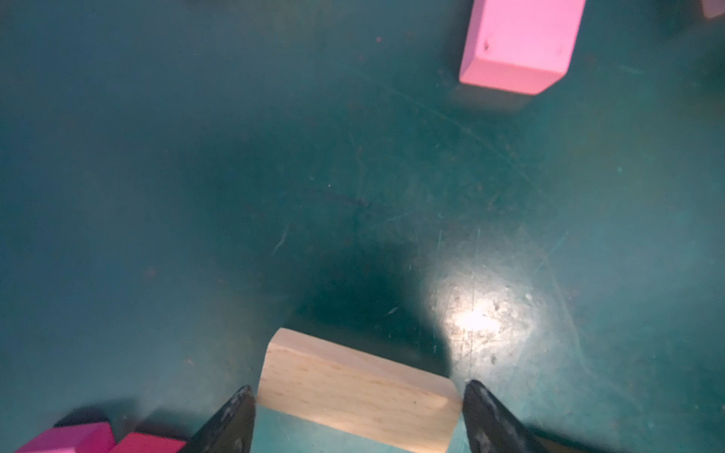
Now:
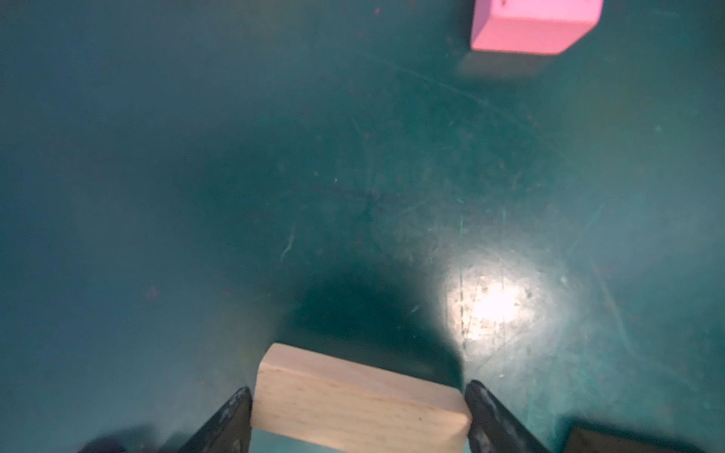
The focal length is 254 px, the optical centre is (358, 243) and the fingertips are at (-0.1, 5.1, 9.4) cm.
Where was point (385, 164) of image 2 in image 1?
[375, 176]
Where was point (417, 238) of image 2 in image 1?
[398, 246]
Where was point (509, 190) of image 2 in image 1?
[485, 210]
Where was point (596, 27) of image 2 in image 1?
[565, 77]
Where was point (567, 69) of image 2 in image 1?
[543, 109]
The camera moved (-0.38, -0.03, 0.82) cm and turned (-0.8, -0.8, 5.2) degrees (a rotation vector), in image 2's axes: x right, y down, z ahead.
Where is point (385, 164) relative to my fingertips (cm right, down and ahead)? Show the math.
In image 1: (375, 176)
Lens distortion: small
With the camera's turn undone = (375, 176) rotated by (0.8, 0.8, -5.2) degrees = (372, 171)
Disparity in x = 372 - 385 = -13 px
Pixels from centre = 372 - 358 = 14 px
Depth = (focal length * move right - pixels from centre * move ahead) / disparity = (254 * (-0.38) - 14 * 0.82) / (-13) = (-96.52 - 11.48) / (-13) = -108 / (-13) = 8.3 cm
Right of the camera ≈ 0.9 cm
Down from the camera ≈ -2.4 cm
Offset = (right, down, depth) - fingertips = (0.9, -2.4, 8.3) - (-0.1, 5.1, 9.4) = (1.0, -7.5, -1.1) cm
Is that point where the fingertips would close? no
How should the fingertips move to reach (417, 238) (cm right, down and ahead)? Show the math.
In image 1: (398, 246)
Lens distortion: small
With the camera's turn undone = (398, 246) rotated by (0.8, 0.8, -5.2) degrees = (402, 239)
Disparity in x = 402 - 417 = -15 px
Pixels from centre = 402 - 358 = 44 px
Depth = (focal length * move right - pixels from centre * move ahead) / disparity = (254 * (-0.38) - 44 * 0.82) / (-15) = (-96.52 - 36.08) / (-15) = -132.6 / (-15) = 8.8 cm
Right of the camera = (x - centre x) * depth / focal length = (417 - 358) * 8.8 / 254 = 2.0 cm
Down from the camera = (y - centre y) * depth / focal length = (238 - 243) * 8.8 / 254 = -0.2 cm
Offset = (right, down, depth) - fingertips = (2.0, -0.2, 8.8) - (-0.1, 5.1, 9.4) = (2.1, -5.3, -0.6) cm
Is that point where the fingertips would close? no
